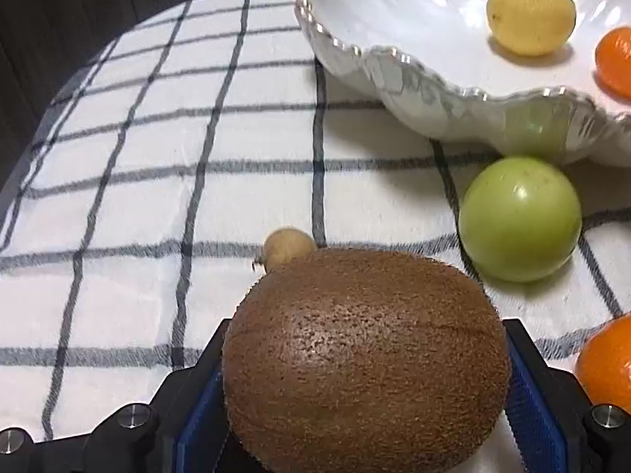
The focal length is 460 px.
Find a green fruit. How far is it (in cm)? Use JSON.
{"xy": [522, 211], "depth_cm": 15.3}
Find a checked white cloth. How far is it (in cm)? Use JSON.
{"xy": [203, 134], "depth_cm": 24.6}
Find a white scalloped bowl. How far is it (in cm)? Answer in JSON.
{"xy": [394, 13], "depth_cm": 30.8}
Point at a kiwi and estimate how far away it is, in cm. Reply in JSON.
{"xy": [365, 366], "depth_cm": 7.7}
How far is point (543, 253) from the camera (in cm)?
15.5
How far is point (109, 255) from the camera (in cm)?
18.8
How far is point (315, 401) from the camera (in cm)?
7.5
